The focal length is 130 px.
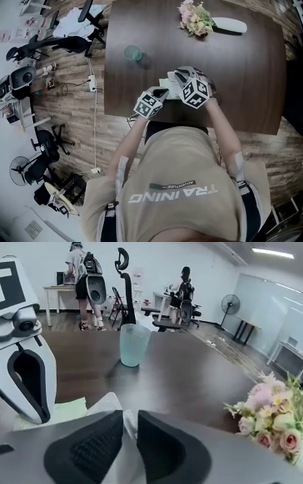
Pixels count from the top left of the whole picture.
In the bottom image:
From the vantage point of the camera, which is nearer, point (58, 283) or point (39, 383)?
point (39, 383)

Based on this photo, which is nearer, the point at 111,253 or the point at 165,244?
the point at 111,253

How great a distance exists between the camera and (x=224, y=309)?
184.34 inches

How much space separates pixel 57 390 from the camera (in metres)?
0.21

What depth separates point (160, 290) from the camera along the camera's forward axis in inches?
131.52

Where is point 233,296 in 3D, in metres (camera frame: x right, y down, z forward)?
(3.386, -2.538, 4.295)

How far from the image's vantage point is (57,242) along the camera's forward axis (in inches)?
60.12

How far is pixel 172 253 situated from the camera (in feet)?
9.20

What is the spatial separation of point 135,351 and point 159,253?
3756 millimetres

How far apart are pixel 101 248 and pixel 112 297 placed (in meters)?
1.24

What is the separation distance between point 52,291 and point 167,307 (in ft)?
10.55

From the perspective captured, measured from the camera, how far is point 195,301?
4.05m

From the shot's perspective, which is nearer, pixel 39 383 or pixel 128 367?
pixel 39 383

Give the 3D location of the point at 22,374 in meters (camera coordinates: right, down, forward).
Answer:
(-0.177, 0.022, 0.120)

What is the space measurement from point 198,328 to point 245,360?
171.6cm

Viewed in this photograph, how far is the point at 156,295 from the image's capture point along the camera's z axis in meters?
3.35

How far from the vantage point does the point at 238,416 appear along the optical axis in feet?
0.91

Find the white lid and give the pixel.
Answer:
(121, 456)
